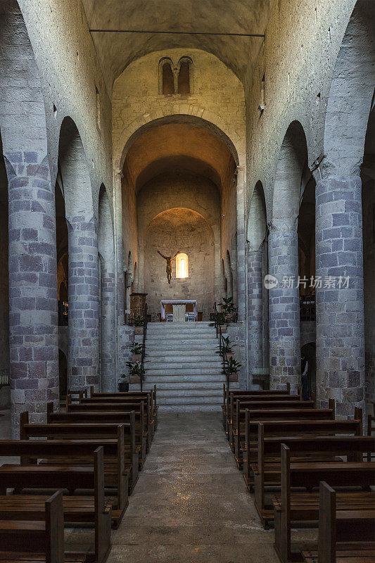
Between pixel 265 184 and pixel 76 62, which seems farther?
pixel 265 184

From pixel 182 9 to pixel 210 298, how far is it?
50.2 feet

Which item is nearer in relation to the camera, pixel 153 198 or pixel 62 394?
pixel 62 394

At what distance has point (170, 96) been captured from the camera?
15.7 metres

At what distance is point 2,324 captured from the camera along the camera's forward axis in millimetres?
13398

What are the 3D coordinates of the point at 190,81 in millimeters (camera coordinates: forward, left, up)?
(15758, -97, 6926)

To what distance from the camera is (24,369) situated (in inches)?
266

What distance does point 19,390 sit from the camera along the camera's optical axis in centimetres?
673

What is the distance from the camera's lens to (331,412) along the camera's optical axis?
562 centimetres

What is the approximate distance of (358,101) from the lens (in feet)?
23.5

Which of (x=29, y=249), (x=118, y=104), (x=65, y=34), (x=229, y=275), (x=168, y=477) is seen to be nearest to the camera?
(x=168, y=477)

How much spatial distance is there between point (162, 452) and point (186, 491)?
2018 mm

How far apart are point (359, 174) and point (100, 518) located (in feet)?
20.4

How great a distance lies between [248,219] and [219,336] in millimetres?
3992

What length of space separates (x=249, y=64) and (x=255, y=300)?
7.38 metres

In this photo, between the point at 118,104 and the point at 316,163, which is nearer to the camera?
the point at 316,163

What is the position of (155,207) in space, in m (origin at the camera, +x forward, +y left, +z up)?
(25.02, 1.78, 4.04)

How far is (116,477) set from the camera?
4609mm

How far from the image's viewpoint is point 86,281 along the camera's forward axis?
1102cm

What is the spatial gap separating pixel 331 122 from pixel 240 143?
8.68m

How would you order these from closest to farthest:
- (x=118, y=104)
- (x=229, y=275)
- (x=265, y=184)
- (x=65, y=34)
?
(x=65, y=34) → (x=265, y=184) → (x=118, y=104) → (x=229, y=275)

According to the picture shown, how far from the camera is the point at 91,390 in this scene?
8.98m

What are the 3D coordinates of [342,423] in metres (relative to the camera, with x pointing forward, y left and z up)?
(4.82, -1.64, -1.50)
